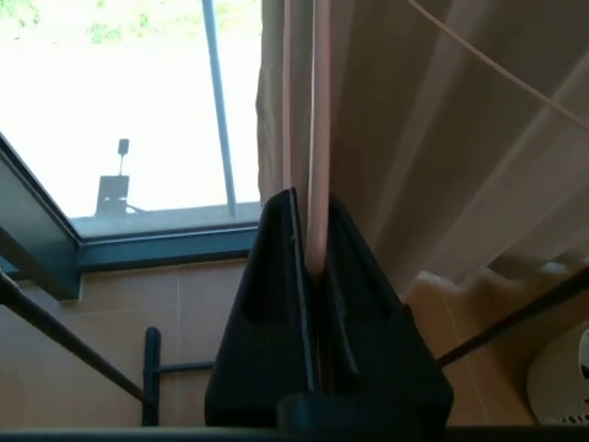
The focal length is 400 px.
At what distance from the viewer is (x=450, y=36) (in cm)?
53.0

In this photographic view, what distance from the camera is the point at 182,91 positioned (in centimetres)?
93.6

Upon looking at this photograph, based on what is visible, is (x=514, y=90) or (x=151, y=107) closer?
(x=514, y=90)

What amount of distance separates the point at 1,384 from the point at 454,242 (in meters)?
1.31

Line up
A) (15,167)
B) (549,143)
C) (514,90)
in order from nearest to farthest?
(514,90), (549,143), (15,167)

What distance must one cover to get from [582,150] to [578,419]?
0.59 m

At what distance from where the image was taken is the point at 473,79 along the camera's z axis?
64.4cm

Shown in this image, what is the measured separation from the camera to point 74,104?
0.92m

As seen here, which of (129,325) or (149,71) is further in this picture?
(129,325)

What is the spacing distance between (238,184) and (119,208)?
40.0 cm

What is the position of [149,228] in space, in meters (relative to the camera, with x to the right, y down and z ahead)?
(-0.493, 0.026, 1.329)

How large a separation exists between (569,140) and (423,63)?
1.336 feet

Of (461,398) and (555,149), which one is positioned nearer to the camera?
(555,149)

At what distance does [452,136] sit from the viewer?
0.74 m

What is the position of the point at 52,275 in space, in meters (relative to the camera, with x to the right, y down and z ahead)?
(-0.699, 0.157, 1.110)

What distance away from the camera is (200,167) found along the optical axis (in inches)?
46.23

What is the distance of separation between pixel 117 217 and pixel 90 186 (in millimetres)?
170

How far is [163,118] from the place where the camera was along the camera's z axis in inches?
39.39

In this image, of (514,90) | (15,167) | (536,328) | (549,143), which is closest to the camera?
(514,90)

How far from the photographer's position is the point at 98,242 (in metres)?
1.31

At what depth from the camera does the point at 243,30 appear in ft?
2.71

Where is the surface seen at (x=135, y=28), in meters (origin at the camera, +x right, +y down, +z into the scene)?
(-0.325, -0.393, 0.794)

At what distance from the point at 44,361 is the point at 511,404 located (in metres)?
1.28
